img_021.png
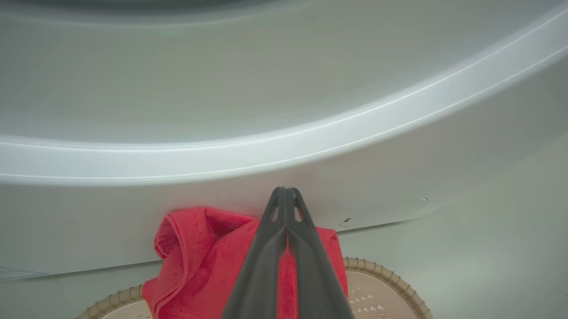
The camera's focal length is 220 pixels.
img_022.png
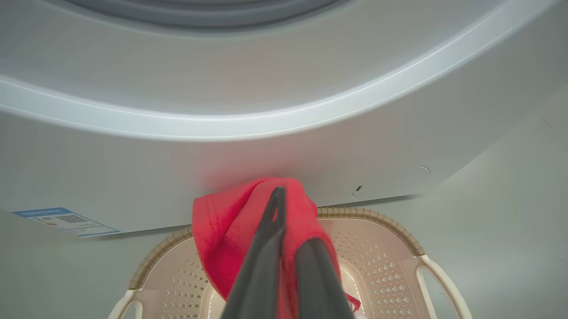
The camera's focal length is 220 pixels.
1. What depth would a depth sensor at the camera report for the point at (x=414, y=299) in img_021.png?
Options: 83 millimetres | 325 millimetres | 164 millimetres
164 millimetres
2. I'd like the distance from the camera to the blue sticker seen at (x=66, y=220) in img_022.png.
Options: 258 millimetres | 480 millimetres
258 millimetres
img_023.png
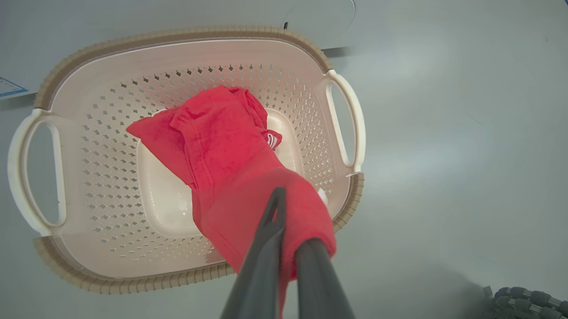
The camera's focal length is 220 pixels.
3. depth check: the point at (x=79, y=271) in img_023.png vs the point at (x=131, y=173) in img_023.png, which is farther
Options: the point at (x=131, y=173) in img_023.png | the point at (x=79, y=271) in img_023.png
the point at (x=131, y=173) in img_023.png
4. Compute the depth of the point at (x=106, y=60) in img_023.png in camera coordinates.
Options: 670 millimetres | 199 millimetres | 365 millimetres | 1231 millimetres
199 millimetres
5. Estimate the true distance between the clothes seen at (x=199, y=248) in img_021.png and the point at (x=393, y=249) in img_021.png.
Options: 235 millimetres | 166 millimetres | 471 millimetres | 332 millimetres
332 millimetres
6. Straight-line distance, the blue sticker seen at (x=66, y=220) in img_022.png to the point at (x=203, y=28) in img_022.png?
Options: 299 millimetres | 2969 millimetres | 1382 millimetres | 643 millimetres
299 millimetres
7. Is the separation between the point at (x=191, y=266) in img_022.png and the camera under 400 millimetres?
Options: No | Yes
Yes
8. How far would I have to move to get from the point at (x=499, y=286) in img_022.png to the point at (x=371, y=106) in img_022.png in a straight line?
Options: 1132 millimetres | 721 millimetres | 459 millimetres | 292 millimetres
459 millimetres
